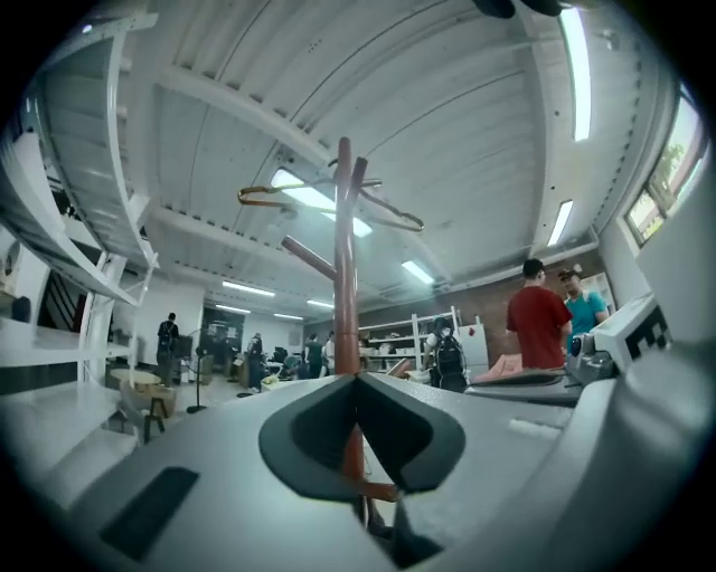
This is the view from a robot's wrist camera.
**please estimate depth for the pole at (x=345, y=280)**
0.213 m

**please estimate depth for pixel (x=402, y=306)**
4.537 m

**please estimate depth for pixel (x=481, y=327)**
2.982 m

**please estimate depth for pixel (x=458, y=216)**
2.023 m

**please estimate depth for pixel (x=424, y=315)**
4.101 m

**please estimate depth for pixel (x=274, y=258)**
2.681 m

